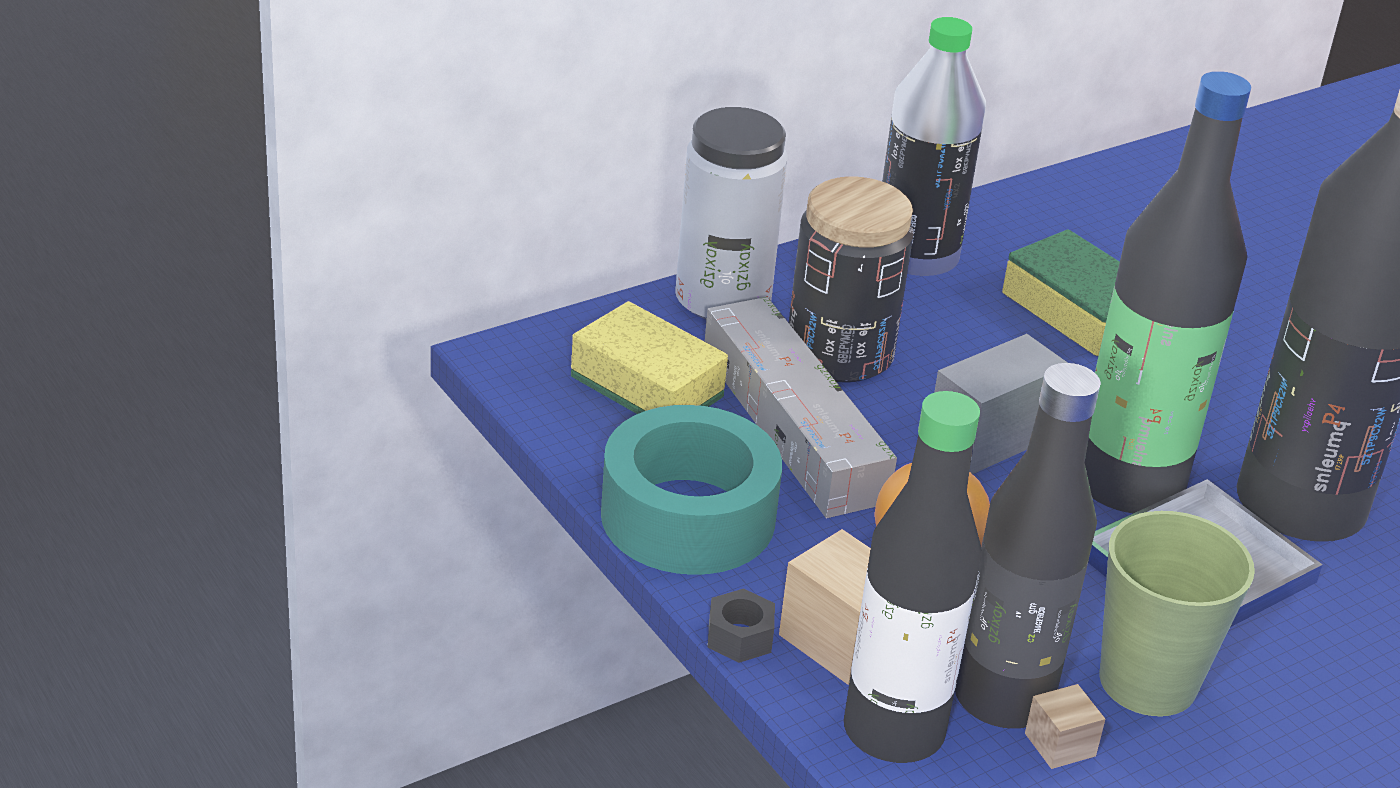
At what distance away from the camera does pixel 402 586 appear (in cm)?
201.8

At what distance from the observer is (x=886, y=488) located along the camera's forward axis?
4.516ft

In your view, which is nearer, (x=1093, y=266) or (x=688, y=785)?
(x=1093, y=266)

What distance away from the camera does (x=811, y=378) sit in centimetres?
148.5

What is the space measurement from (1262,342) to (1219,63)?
710 millimetres

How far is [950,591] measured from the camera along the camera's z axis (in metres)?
1.184

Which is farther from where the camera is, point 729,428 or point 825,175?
point 825,175

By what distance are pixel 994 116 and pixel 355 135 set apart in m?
0.685

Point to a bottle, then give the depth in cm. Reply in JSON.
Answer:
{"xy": [1033, 559], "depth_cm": 121.1}

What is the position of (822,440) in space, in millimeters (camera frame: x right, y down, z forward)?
(80, 30, 1431)

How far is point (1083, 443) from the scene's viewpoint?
118.6cm

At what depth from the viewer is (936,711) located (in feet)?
4.072

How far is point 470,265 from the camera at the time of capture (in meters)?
1.852

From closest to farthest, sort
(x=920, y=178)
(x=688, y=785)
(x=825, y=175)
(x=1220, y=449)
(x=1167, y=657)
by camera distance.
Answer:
(x=1167, y=657), (x=1220, y=449), (x=920, y=178), (x=825, y=175), (x=688, y=785)

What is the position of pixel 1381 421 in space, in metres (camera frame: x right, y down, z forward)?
(0.431, 0.017, 1.395)

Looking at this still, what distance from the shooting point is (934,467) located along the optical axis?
1.151 meters

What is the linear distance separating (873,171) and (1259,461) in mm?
699

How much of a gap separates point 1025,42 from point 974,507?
33.06 inches

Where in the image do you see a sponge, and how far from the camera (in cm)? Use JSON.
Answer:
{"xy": [1064, 285], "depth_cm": 160.8}
